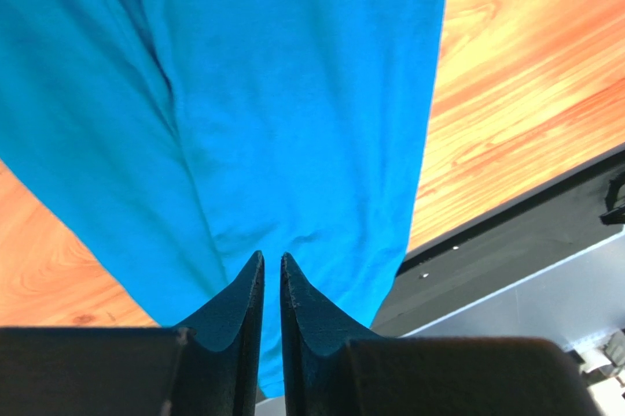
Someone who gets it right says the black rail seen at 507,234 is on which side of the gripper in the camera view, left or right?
right
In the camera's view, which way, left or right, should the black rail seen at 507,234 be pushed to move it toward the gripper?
left
